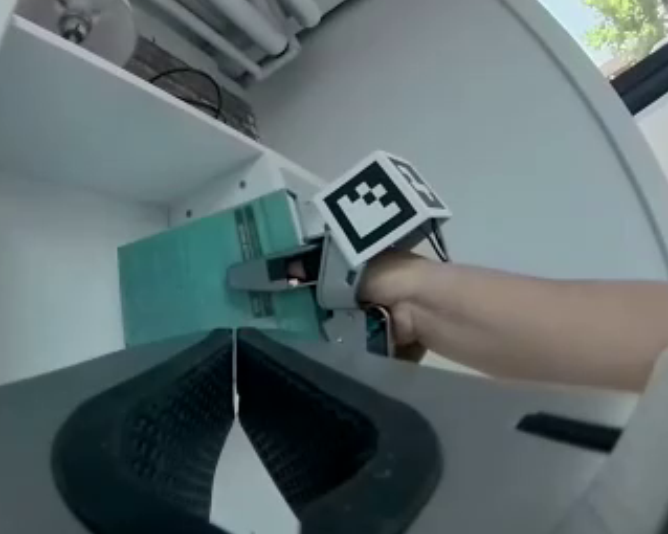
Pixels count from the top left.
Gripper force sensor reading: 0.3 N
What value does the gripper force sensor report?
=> The gripper force sensor reports 0.3 N.
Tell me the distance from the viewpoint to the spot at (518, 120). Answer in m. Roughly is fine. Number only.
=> 0.89
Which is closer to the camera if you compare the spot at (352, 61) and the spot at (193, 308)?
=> spot at (193, 308)
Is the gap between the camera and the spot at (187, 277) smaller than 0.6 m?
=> yes
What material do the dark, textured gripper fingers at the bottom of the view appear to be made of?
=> Rubber or soft plastic
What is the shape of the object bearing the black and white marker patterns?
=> It is shaped like a cube.
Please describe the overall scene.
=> A person's arm reaches in from the right, holding a grey hand-held device topped with black and white markers against a flat green object beneath a white shelf. Dark gripper fingers are visible in the foreground. Pale pipes appear above, and some foliage can be seen at the upper right.
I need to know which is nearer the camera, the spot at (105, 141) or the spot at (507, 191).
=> spot at (105, 141)
